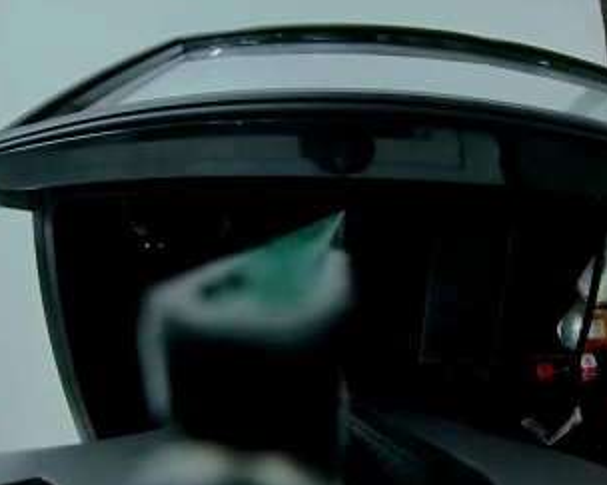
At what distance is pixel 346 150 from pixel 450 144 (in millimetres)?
55

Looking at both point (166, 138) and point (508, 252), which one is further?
point (508, 252)

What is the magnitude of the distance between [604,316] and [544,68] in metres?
0.407

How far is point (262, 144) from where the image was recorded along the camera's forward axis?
0.159m

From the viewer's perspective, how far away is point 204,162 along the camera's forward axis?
16.7 centimetres

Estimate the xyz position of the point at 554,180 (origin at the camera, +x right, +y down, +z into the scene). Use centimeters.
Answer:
(14.6, -3.7, 14.1)

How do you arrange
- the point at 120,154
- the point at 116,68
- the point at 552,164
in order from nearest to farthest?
the point at 552,164
the point at 120,154
the point at 116,68

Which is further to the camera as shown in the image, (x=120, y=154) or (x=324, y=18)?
(x=324, y=18)

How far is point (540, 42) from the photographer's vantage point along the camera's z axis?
35.5 centimetres

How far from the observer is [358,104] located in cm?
14.1

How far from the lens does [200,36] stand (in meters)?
0.425

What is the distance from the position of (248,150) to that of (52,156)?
0.146 m

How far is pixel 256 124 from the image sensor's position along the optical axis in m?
0.153

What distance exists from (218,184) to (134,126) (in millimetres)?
62

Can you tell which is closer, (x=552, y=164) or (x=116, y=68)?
(x=552, y=164)

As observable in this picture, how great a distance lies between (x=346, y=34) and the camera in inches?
15.49

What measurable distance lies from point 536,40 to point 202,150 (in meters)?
0.551

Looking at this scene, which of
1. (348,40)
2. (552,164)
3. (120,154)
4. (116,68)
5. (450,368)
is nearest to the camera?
(552,164)

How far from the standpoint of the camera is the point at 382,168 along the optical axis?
6.10 inches

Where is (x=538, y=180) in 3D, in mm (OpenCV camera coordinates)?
(135, -36, 144)

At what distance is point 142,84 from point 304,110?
29.9cm

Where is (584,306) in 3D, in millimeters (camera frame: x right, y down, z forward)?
(456, 106, 370)

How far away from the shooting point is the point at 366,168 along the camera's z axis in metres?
0.156
